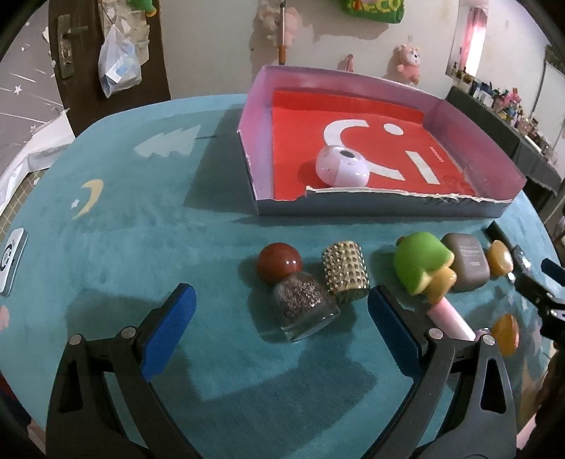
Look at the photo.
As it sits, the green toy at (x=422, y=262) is 32 millimetres tall.
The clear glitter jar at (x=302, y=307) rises 25 millimetres from the table.
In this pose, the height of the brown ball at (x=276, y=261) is 23 millimetres.
